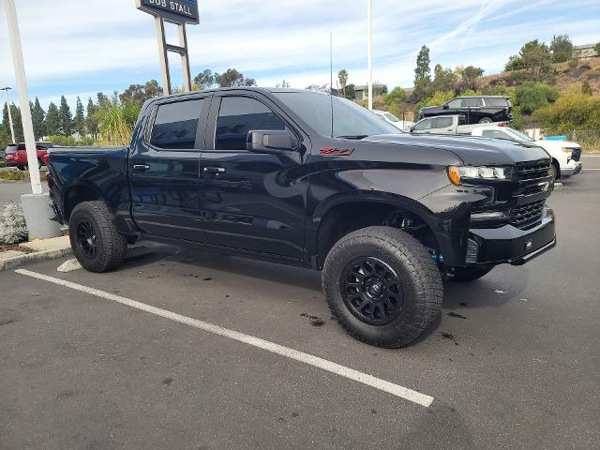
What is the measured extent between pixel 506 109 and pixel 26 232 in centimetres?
2122

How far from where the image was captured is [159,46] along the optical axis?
10734 mm

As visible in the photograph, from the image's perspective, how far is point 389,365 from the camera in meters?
3.13

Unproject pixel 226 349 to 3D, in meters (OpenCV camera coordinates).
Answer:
(-0.54, 0.91, 3.39)

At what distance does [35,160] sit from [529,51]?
7173cm

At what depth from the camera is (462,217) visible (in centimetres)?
302

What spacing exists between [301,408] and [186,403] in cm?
67

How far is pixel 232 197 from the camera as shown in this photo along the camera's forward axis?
4.03 meters

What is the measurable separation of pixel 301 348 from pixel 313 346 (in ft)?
0.31

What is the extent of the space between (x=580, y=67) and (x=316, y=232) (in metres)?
74.1

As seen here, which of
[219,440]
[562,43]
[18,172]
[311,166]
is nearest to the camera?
[219,440]

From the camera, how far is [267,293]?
4.59m

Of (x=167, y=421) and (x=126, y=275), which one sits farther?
(x=126, y=275)

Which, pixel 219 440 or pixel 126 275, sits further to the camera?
pixel 126 275

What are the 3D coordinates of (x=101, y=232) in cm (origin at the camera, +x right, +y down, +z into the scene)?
(-216, 8, 507)

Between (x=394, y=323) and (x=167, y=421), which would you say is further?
(x=394, y=323)

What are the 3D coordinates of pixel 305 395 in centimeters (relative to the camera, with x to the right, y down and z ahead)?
(3, 102, 277)

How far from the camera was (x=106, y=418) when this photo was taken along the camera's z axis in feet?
8.45

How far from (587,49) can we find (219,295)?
312ft

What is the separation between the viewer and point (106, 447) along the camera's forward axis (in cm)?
234

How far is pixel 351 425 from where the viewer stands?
8.14 feet

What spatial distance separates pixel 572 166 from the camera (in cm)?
1269

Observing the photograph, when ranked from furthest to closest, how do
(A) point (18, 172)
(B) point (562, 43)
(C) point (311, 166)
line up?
(B) point (562, 43) > (A) point (18, 172) > (C) point (311, 166)
